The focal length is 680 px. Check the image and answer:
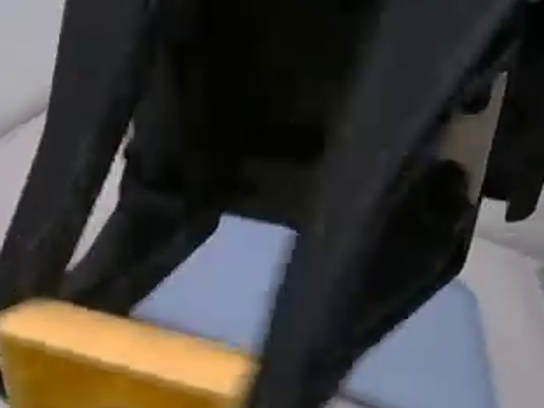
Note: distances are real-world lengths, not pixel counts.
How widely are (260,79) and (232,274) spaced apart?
1.720 feet

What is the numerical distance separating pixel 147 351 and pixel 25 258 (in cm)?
2.6

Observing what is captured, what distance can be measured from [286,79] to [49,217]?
0.196 ft

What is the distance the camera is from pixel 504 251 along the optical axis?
94.8 centimetres

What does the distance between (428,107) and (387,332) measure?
0.044 meters

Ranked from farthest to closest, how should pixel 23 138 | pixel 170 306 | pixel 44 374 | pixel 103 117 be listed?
pixel 23 138, pixel 170 306, pixel 103 117, pixel 44 374

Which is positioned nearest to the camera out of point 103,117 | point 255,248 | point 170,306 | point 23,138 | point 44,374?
point 44,374

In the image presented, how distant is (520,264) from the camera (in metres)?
0.926

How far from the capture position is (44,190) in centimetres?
10.2

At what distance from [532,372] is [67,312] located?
0.676m

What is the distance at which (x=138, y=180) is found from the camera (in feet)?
0.482

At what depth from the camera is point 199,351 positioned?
8.5 cm

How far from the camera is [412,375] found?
59.4 cm

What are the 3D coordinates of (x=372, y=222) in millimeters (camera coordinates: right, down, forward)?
(13, 3, 92)

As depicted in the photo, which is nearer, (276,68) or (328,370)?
(328,370)

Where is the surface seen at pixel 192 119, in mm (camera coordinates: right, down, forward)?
(-16, -17, 143)

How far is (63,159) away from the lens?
0.104 meters

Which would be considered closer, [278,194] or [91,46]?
[91,46]

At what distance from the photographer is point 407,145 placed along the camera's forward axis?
94 mm

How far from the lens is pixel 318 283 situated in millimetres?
86

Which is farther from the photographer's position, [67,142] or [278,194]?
[278,194]

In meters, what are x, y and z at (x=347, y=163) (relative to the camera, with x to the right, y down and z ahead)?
(0.010, -0.005, 0.093)

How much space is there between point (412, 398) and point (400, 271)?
473 millimetres
